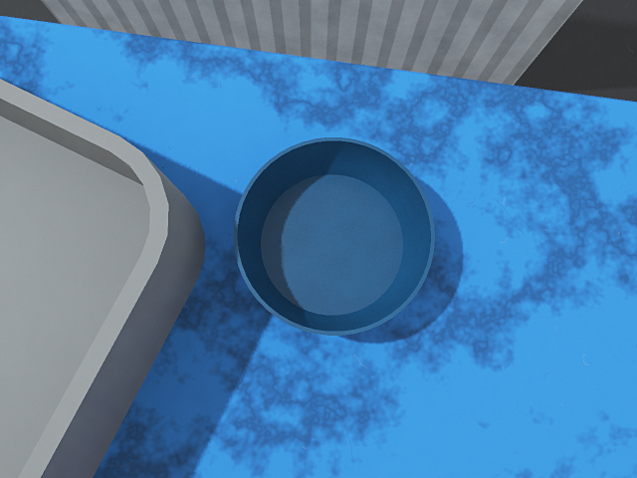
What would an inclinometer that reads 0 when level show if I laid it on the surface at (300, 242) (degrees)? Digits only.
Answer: 0
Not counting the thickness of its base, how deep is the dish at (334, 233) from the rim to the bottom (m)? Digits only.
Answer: 0.028
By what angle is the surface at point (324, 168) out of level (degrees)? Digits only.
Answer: 64
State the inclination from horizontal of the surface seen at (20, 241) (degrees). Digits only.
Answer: 0
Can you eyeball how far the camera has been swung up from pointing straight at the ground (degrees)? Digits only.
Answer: 10
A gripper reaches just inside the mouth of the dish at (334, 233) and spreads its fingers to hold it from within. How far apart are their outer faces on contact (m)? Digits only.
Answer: 0.088
